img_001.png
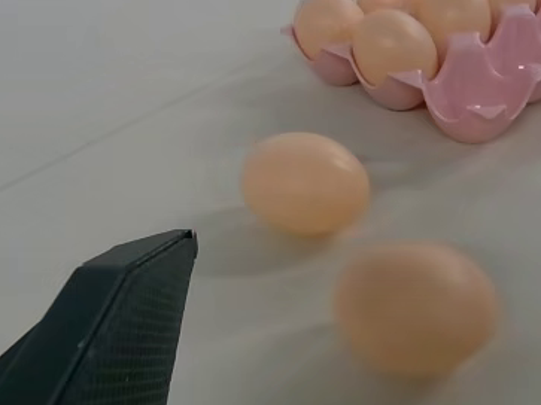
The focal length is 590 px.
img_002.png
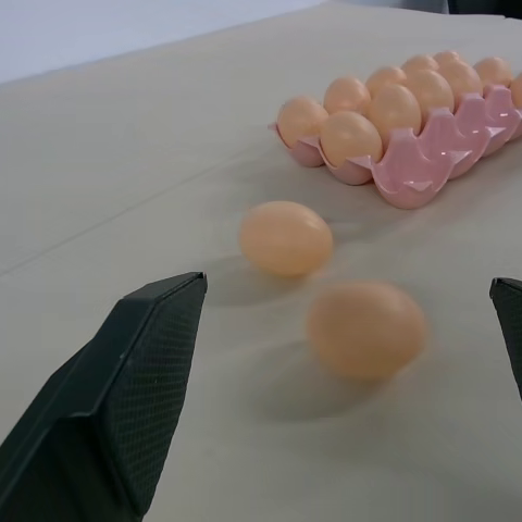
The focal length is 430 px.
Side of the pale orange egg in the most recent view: right.
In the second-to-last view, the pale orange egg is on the right.
